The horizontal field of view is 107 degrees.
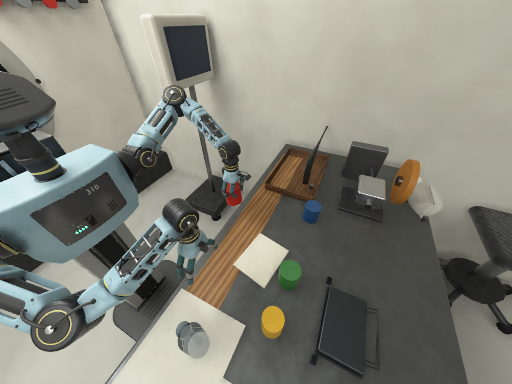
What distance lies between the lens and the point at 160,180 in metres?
2.44

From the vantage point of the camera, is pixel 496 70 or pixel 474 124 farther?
pixel 474 124

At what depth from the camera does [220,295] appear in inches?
28.28

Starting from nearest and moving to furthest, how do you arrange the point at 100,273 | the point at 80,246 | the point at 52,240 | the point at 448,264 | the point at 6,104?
the point at 6,104 → the point at 52,240 → the point at 80,246 → the point at 100,273 → the point at 448,264

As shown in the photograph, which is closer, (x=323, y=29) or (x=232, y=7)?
(x=323, y=29)

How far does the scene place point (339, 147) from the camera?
1.43m

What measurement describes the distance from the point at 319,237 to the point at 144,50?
207.1cm

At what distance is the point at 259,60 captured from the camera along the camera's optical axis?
130.9 cm

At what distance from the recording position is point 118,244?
891 mm

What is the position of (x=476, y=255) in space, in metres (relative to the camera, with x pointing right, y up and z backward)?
(1.712, -0.493, -1.479)

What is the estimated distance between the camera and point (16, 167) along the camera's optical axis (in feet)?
1.76

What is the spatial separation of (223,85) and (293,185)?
40.08 inches

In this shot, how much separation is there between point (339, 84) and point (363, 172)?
57.2cm

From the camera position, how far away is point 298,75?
49.66 inches

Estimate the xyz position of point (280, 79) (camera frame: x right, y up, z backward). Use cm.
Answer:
(17.0, 78.2, -132.4)

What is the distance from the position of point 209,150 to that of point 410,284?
6.259 feet

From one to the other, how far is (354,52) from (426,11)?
1.002 ft

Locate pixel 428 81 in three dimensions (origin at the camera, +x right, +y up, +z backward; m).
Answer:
(0.917, 0.587, -1.013)

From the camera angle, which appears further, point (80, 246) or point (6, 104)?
point (80, 246)

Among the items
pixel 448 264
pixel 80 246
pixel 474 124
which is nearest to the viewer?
pixel 80 246

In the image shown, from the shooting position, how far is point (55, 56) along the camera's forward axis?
1.35 meters

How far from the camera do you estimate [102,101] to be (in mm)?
1677

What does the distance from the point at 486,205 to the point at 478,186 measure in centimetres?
16.7
